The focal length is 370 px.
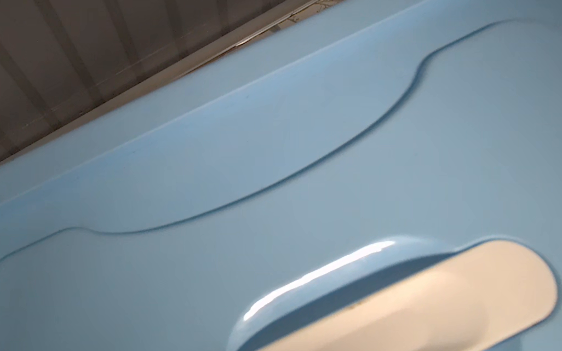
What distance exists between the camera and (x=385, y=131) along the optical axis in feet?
0.486

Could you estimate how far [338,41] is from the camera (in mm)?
166

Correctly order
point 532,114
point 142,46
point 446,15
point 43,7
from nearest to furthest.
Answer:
point 532,114 < point 446,15 < point 43,7 < point 142,46

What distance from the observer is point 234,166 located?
14.2 centimetres

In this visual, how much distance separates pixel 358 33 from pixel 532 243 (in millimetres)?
94

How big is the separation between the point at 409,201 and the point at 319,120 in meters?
0.043

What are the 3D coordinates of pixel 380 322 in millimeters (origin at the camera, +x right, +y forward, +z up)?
(28, 112, -41)

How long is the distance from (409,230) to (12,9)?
35.9 cm

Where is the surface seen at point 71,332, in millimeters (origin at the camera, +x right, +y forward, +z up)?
(-71, 109, -49)

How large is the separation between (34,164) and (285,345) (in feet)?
0.390

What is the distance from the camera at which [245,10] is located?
464 millimetres

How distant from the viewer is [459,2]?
0.178 m

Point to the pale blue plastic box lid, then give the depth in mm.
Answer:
(246,158), 144 mm

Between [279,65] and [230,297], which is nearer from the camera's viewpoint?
[230,297]

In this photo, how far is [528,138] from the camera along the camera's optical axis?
0.146 m

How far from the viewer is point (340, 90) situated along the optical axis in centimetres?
15.9

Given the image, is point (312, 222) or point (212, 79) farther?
point (212, 79)

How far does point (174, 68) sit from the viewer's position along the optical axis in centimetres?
43.1
